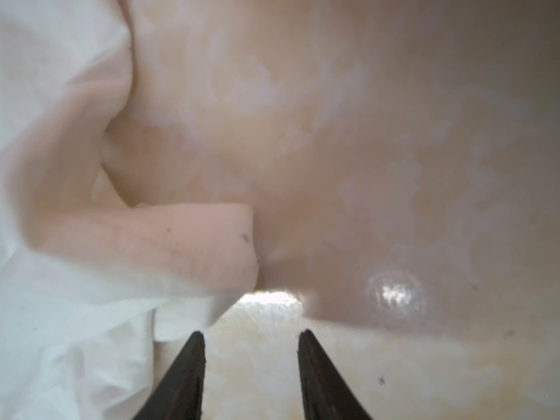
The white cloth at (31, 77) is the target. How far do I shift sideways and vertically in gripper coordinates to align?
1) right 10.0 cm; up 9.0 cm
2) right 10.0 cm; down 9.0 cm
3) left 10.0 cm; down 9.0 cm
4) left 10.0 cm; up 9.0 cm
4)

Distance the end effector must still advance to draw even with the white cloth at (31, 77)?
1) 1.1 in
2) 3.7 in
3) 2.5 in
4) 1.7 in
3)

